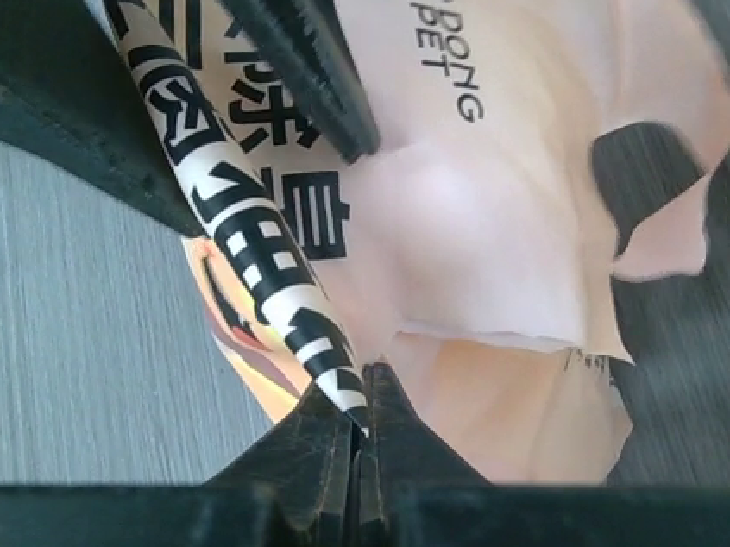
Between pixel (78, 397) and pixel (325, 430), the one lying at greater depth is pixel (78, 397).
Between pixel (45, 42) and pixel (634, 144), the nearer to the camera turns out to be pixel (45, 42).
Seen from the camera, of pixel (501, 471) and pixel (318, 271) the further one is pixel (501, 471).
Relative to the camera, pixel (138, 230) sits at a depth of 35 cm.
Measured in 3D, the distance from pixel (45, 42) to pixel (325, 430) is 8 cm.
